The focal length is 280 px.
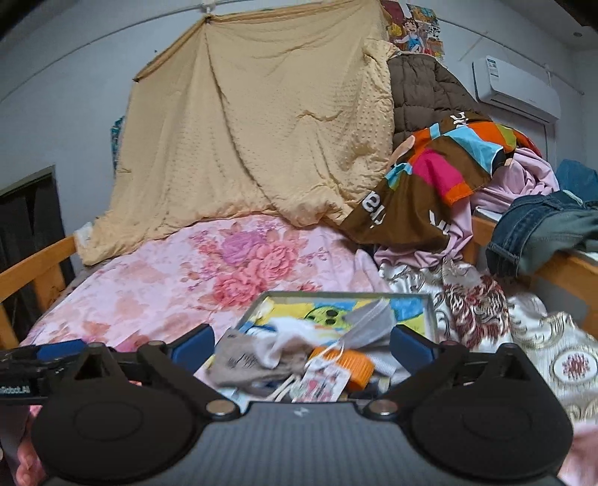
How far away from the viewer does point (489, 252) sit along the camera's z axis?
1.346ft

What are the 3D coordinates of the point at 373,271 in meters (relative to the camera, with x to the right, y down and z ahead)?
(0.171, 0.027, 0.649)

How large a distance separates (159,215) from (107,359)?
92.3cm

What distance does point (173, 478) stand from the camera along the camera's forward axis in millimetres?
33

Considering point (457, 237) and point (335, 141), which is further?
point (335, 141)

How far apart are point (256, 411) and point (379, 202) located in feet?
2.490

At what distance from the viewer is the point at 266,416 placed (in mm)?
53

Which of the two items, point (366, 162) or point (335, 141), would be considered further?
point (335, 141)

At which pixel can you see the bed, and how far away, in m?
(150, 295), 0.593 m

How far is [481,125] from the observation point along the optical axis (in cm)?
56.6

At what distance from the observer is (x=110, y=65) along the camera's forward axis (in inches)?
37.73

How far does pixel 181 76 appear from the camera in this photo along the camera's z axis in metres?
0.974

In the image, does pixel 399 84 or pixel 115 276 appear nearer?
pixel 115 276

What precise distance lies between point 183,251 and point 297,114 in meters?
0.705

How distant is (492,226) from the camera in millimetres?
486

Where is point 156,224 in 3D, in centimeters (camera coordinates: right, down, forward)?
(-48.8, -12.0, 83.5)

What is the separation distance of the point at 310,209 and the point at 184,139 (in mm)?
588

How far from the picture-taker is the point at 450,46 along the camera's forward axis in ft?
3.553
